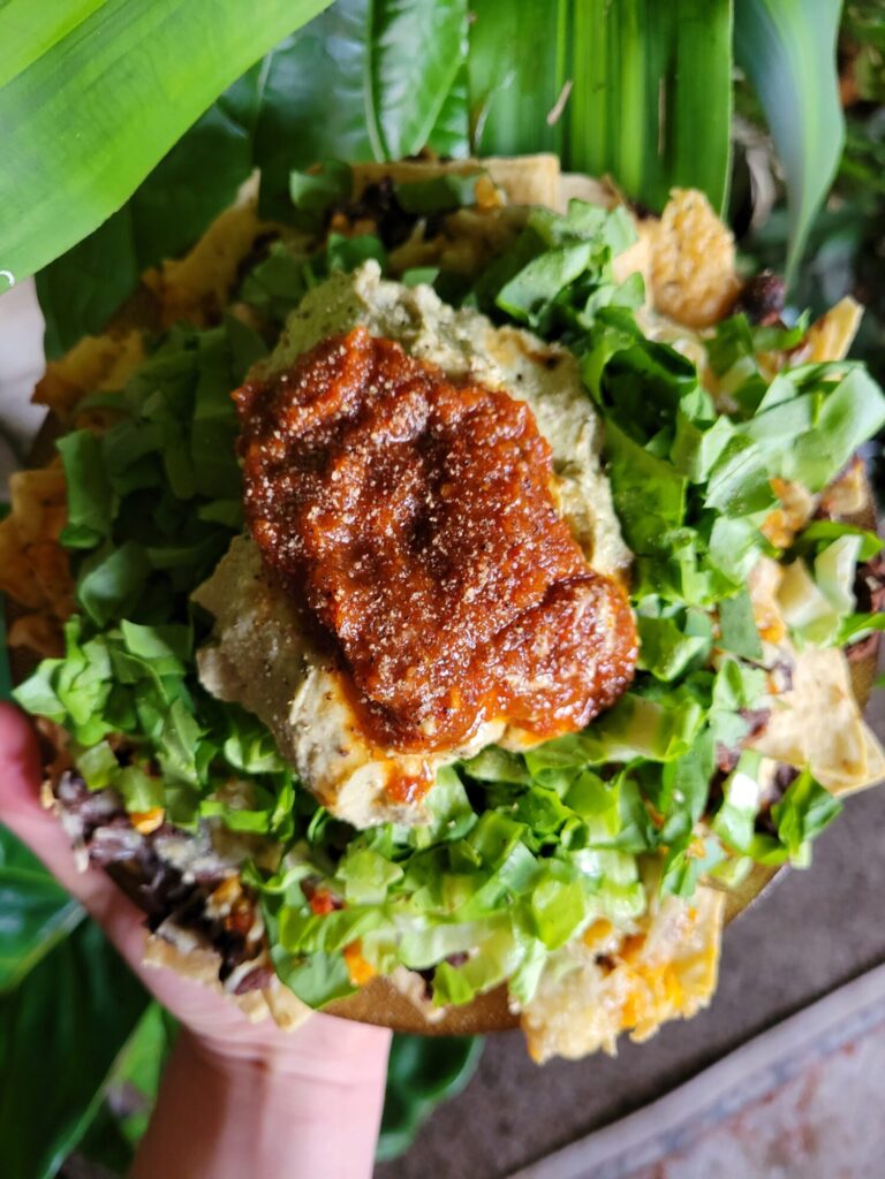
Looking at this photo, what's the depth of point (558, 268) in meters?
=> 0.344m
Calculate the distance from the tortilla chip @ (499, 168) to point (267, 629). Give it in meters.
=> 0.140m
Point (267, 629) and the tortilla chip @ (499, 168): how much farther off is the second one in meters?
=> 0.056m
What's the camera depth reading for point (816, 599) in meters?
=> 0.369m
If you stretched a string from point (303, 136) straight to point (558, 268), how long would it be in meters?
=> 0.119m
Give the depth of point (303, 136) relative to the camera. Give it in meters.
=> 0.424m
